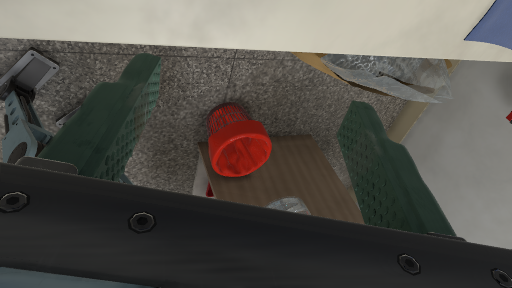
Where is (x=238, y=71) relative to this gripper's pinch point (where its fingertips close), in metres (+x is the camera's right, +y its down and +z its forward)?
(-0.067, -0.258, 1.158)

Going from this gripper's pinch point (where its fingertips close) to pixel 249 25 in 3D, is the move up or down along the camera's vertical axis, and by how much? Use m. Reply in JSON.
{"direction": "up", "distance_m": 0.059}

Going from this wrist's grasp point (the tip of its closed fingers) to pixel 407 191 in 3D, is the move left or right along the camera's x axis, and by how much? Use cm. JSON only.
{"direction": "right", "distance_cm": 4.7}

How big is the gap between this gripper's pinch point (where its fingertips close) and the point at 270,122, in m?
1.44

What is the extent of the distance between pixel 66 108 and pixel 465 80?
1.66m

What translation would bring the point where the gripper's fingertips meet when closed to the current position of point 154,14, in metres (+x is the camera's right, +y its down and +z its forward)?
(-0.059, -0.056, 0.048)

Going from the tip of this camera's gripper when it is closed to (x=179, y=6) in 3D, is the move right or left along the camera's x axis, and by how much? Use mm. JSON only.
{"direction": "left", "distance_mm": 45}

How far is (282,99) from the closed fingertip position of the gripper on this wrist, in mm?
1367

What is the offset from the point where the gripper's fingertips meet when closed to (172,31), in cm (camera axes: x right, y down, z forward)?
(-5.1, -4.9, 6.0)

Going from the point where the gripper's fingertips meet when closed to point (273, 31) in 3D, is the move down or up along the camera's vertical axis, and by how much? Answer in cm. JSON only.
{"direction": "up", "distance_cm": 5.8}

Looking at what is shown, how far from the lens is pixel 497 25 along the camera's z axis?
1.032 feet

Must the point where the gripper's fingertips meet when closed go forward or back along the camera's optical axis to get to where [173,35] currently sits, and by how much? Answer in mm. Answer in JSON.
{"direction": "forward", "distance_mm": 62}

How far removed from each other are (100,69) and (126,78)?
1115 millimetres

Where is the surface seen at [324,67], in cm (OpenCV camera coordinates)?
(10.6, -11.9, 52.9)

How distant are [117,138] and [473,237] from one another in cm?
186.4

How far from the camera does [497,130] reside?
4.755 feet

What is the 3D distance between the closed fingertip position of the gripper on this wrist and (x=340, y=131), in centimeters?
4.2

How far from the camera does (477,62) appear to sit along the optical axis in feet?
4.94

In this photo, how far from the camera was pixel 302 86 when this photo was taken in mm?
1488

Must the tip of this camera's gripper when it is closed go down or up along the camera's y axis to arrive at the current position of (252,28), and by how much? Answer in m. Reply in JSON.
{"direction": "up", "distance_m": 0.057}
